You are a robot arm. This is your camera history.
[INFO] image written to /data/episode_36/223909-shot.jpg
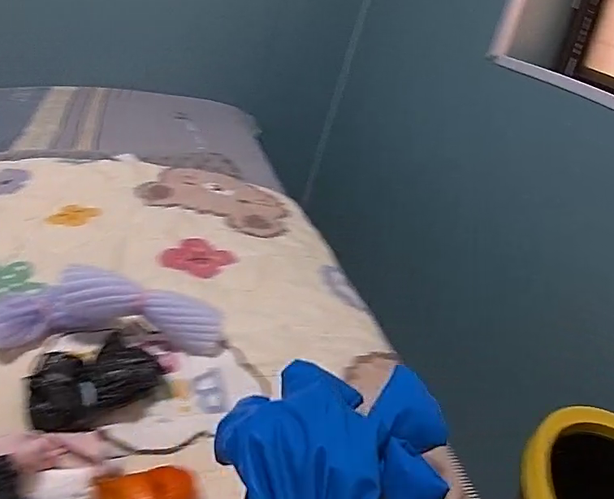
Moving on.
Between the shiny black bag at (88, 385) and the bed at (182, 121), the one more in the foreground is the shiny black bag.
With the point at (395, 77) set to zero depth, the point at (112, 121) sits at -22.0 cm.
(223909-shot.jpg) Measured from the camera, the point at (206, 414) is 37.1 cm away.
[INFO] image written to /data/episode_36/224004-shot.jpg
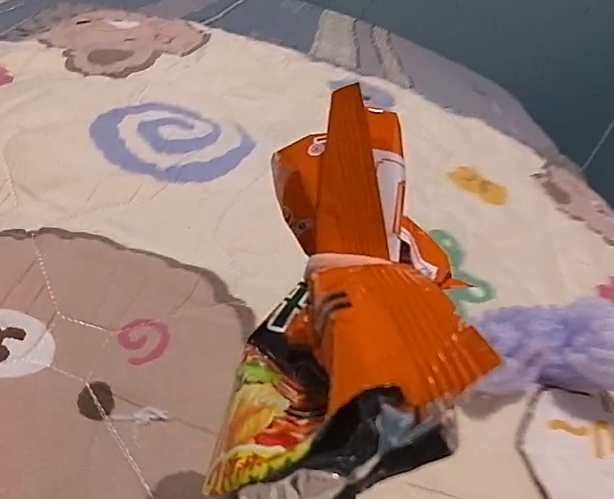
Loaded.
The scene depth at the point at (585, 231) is 45.6 cm.
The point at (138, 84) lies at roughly 39.2 cm from the camera.
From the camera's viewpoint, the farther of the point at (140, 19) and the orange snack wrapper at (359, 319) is the point at (140, 19).
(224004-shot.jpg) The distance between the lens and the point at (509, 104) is 118.2 cm.
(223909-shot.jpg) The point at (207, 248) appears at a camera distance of 58.7 cm.
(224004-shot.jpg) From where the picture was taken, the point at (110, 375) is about 18.4 cm away.
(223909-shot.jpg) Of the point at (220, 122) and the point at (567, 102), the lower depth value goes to the point at (567, 102).
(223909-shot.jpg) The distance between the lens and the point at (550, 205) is 79.6 cm.
